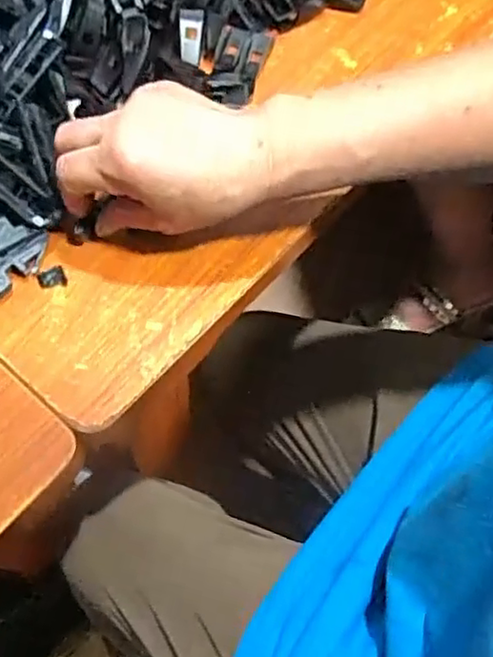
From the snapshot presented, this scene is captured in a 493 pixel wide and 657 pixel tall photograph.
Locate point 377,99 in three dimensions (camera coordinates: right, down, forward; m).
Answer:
(0.065, -0.117, 0.362)

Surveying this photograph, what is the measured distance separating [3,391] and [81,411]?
0.175 feet

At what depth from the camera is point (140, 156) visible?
0.349 meters

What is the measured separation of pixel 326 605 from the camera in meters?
0.406

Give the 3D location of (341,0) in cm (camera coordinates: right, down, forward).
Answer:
(6.7, -24.6, 53.1)

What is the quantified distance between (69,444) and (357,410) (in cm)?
27.0

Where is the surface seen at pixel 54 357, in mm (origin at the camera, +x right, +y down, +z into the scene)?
(-123, 19, 394)

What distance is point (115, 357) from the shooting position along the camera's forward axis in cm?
39.7

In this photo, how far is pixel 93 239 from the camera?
0.429m

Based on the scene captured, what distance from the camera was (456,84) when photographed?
0.359m

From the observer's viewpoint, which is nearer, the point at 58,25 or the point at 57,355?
the point at 57,355

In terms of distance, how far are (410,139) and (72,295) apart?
218 mm

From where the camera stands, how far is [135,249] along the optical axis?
43.2 cm

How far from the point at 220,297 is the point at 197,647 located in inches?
9.54

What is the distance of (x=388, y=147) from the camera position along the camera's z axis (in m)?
0.361

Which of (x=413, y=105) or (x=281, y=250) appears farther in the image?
(x=281, y=250)

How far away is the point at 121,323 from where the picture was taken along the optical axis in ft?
1.337

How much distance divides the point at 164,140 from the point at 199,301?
0.105 metres

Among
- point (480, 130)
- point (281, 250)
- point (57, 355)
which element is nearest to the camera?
point (480, 130)

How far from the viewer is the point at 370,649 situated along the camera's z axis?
15.54 inches

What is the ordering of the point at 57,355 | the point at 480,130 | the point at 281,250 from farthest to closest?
the point at 281,250 > the point at 57,355 > the point at 480,130

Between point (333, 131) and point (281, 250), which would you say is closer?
point (333, 131)

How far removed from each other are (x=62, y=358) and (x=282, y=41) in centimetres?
29.7
